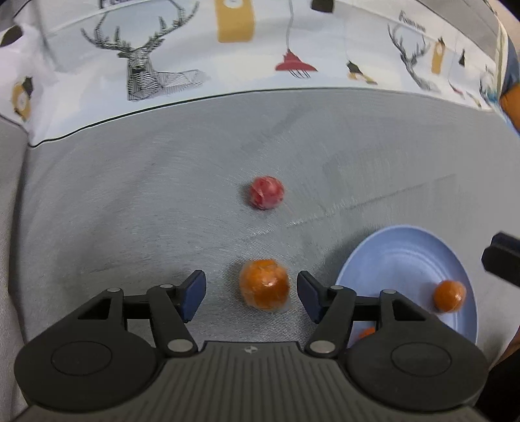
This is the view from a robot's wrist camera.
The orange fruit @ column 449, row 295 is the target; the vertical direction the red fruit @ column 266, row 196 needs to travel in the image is down.
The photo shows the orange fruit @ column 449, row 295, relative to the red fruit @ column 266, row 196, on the right.
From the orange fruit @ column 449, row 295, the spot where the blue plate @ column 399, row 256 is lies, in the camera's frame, 4.9 cm left, 4.0 cm up and 3.8 cm forward.
